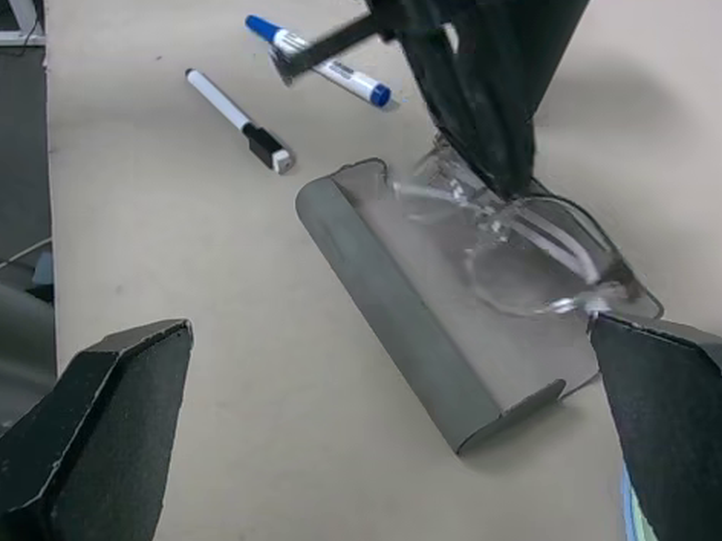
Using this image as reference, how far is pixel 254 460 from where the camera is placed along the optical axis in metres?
0.25

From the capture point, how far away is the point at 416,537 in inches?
9.12

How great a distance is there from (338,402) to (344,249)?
75 mm

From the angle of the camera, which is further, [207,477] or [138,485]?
[207,477]

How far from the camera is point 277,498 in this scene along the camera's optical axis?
9.32 inches

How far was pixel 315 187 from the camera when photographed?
315 millimetres

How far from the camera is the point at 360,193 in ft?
1.07

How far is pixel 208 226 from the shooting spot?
31.1 centimetres

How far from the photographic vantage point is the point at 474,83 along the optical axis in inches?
8.31

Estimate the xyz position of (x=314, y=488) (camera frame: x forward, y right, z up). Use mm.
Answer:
(239, -19, -87)

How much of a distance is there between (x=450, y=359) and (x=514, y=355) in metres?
0.03

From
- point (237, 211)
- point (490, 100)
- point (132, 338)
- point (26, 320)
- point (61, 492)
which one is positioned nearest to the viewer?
point (61, 492)

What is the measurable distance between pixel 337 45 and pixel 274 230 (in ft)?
0.35

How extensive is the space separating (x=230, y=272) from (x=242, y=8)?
0.24 meters

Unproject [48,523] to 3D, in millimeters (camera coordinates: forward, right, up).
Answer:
(56, -31, -25)

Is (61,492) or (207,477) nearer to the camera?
(61,492)

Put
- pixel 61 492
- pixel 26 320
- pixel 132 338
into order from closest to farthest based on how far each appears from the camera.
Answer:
pixel 61 492 < pixel 132 338 < pixel 26 320

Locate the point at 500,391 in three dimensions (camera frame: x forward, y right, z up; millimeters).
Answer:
(269, 61, -54)

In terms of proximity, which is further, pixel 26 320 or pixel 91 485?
pixel 26 320

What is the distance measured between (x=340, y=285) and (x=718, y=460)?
22.8cm

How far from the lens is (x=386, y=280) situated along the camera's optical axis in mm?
289

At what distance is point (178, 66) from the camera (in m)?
0.39

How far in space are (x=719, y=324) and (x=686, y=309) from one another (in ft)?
0.06
